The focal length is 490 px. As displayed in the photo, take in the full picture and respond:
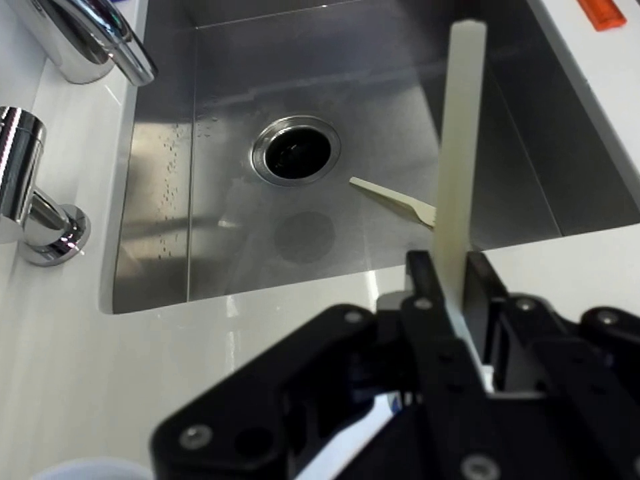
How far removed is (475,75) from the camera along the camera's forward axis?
14.0cm

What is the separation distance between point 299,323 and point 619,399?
26.6cm

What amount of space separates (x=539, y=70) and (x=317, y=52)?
34.9 cm

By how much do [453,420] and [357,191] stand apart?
0.528m

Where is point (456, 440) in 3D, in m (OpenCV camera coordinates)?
(0.021, 0.030, 0.072)

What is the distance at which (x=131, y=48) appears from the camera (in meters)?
0.257

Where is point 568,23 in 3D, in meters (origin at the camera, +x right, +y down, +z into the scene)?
(0.234, -0.205, 0.446)

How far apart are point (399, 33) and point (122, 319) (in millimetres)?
578

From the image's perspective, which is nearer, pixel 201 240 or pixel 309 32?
pixel 201 240

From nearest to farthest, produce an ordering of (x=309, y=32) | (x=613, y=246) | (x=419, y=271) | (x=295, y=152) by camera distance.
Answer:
(x=419, y=271) < (x=613, y=246) < (x=295, y=152) < (x=309, y=32)

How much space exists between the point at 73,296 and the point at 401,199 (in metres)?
0.352

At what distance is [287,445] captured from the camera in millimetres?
88

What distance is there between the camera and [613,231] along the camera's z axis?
1.097ft

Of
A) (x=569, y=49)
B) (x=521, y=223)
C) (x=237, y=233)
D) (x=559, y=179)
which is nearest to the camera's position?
(x=569, y=49)

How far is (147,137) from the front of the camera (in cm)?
52.1

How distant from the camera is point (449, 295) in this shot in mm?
160

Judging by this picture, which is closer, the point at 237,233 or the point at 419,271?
the point at 419,271

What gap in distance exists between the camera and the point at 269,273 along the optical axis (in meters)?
0.560

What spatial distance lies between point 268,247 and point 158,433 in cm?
49.4

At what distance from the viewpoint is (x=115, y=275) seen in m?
0.402

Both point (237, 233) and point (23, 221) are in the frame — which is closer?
point (23, 221)

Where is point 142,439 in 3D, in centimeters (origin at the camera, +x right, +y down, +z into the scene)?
(-11.1, 12.5, 31.6)

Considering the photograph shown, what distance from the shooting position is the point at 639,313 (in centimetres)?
30.3
